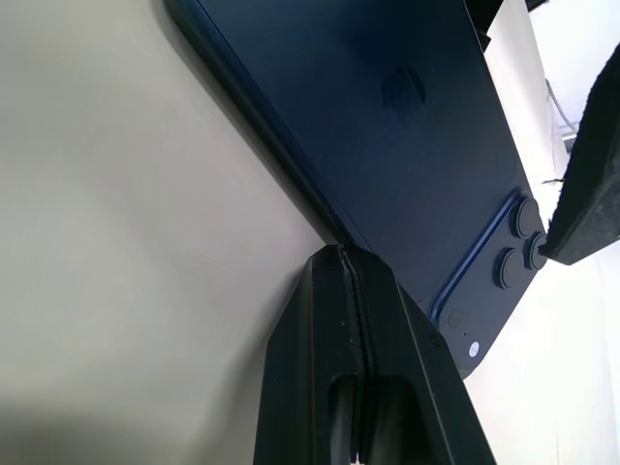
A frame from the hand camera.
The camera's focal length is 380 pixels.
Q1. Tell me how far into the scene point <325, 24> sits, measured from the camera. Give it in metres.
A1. It's 0.085 metres away.

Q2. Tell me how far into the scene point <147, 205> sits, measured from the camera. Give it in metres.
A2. It's 0.074 metres away.

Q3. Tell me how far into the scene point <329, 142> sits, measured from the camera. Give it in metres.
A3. It's 0.087 metres away.

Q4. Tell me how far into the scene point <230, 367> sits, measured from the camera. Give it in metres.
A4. It's 0.080 metres away.

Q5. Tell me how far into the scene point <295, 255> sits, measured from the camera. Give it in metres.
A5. It's 0.090 metres away.

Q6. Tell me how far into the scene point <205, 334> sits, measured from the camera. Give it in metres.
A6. It's 0.077 metres away.

